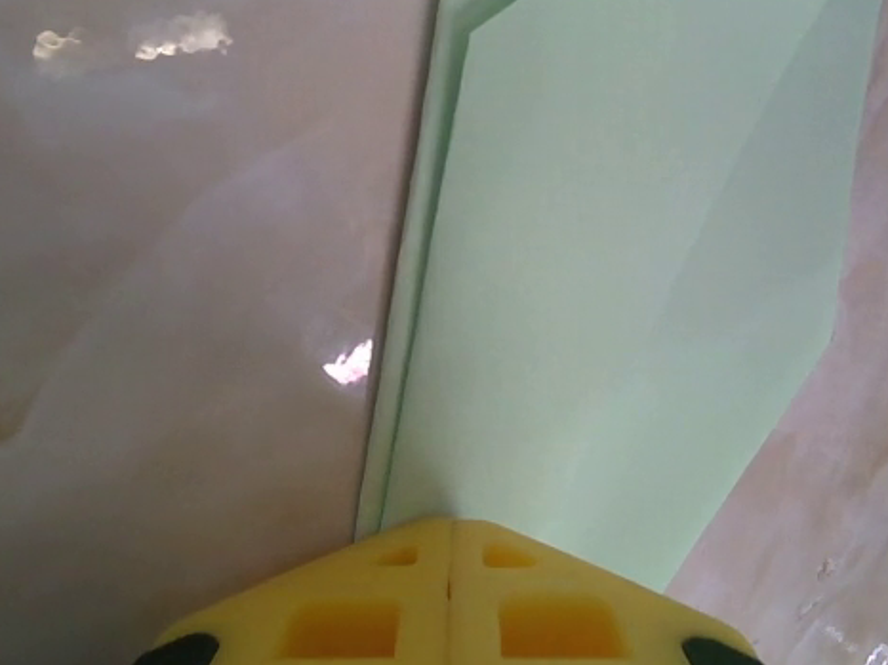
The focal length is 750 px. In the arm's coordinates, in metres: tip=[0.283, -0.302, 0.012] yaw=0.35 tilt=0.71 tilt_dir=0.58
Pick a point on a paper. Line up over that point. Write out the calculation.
Paper: pixel (631, 267)
Going straight down, the gripper lands at: (444, 552)
Offset right in the picture ≈ 0.032 m
Offset up in the picture ≈ 0.032 m
Picture right, in the arm's axes = (cos(yaw), sin(yaw)) = (cos(0.35), sin(0.35)) = (0.939, 0.343)
Picture up, in the arm's axes = (-sin(yaw), cos(yaw)) = (-0.343, 0.939)
Move = offset right × picture right + offset up × picture up = 0.032 × (0.939, 0.343) + 0.032 × (-0.343, 0.939) = (0.019, 0.041) m
New position = tip + move = (0.283, -0.302) + (0.019, 0.041) = (0.302, -0.261) m
Length of the move = √(0.019² + 0.041²) = 0.045 m
Lined up to begin with (within 0.02 m)? 0.045 ≥ 0.02, so no
